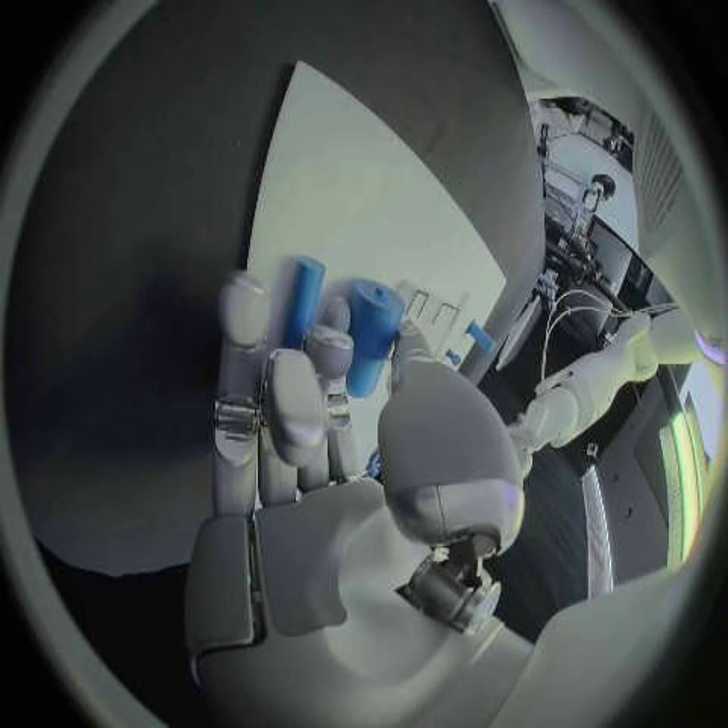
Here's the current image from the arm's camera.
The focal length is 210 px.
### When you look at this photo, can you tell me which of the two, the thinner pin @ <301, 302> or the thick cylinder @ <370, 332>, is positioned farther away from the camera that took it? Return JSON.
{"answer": "thick cylinder"}

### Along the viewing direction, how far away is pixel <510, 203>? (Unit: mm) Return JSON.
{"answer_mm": 180}

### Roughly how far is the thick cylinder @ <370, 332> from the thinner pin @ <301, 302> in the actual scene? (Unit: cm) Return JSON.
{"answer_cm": 4.3}

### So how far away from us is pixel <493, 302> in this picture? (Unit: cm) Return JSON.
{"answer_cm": 30.7}

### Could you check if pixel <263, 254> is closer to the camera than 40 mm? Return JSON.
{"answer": false}

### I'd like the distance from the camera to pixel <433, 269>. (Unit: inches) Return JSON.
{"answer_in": 6.3}

